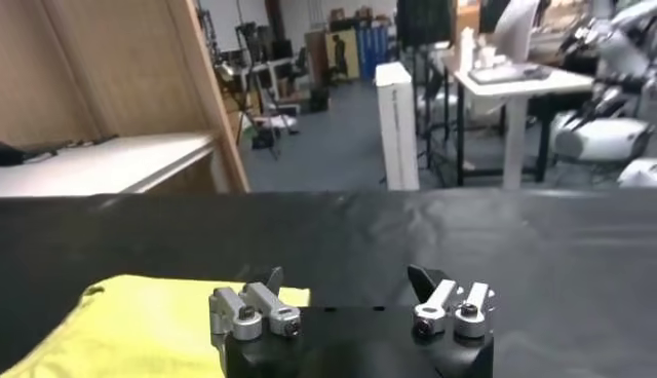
Depth comparison between the spot at pixel <316, 176> and the spot at pixel <491, 219>: which is farther?
spot at pixel <316, 176>

Quick one: depth of the spot at pixel <576, 281>? (Unit: meters) Number only.
0.33

Is it the spot at pixel <148, 41> or the spot at pixel <398, 72> that's closer to the camera?
spot at pixel <398, 72>

what depth is the spot at pixel <175, 136> at
(Unit: meters) Number only.
1.33

i need the depth for the spot at pixel <494, 169>
(Unit: meters) Number only.
2.09

What is the direct line distance between the spot at pixel <494, 169> and the spot at pixel <148, 41>? (Unit: meters) Number only.
1.98

Can you measure the spot at pixel <398, 72> to the spot at pixel <175, 136>? (Unit: meters) Number only.
0.89

